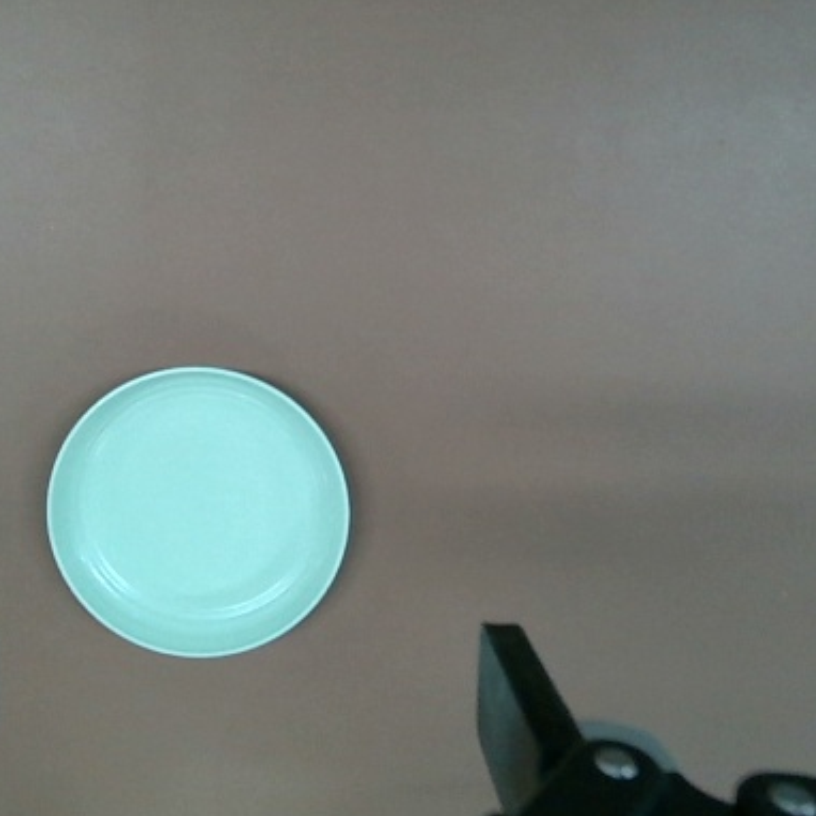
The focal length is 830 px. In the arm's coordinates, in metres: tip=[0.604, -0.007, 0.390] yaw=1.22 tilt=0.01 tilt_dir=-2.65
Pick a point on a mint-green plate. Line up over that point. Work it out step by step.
Mint-green plate: pixel (199, 496)
Spot straight below the gripper: (282, 367)
Offset right in the picture ~ -0.058 m
Offset up in the picture ~ -0.087 m
Picture right, in the arm's axes = (cos(yaw), sin(yaw)) = (cos(1.22), sin(1.22)) = (0.344, 0.939)
Picture up, in the arm's axes = (-sin(yaw), cos(yaw)) = (-0.939, 0.344)
Move = offset right * picture right + offset up * picture up = -0.058 * (0.344, 0.939) + (-0.087) * (-0.939, 0.344) = (0.062, -0.084) m
New position = tip + move = (0.604, -0.007) + (0.062, -0.084) = (0.666, -0.091) m
Distance to move = sqrt(0.062**2 + (-0.084)**2) = 0.104 m
Lined up already (within 0.02 m)? 0.104 >= 0.02, so no
